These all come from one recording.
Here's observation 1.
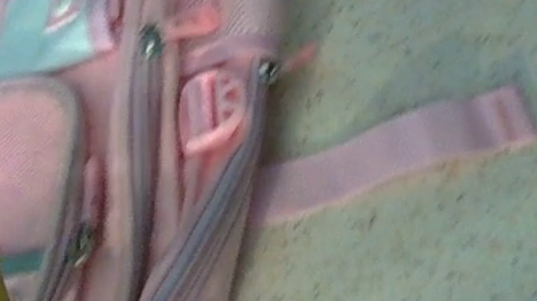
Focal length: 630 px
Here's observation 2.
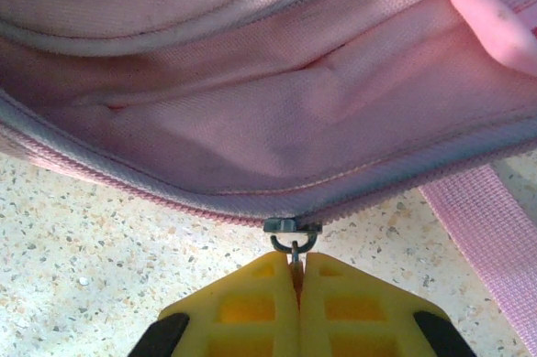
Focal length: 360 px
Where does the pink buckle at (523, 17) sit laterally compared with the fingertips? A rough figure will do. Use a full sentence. Measured left/right from the fingertips, the pink buckle at (523, 17) sits 6cm right.
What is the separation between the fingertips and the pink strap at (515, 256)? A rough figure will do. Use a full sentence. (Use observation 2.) Distance from the claw tips to the pink strap at (515, 256) is estimated at 8cm.
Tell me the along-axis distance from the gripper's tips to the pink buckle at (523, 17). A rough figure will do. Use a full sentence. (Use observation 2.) Ignoring sideways offset, the pink buckle at (523, 17) is ahead of the fingertips along the gripper's pointing direction by 4cm.
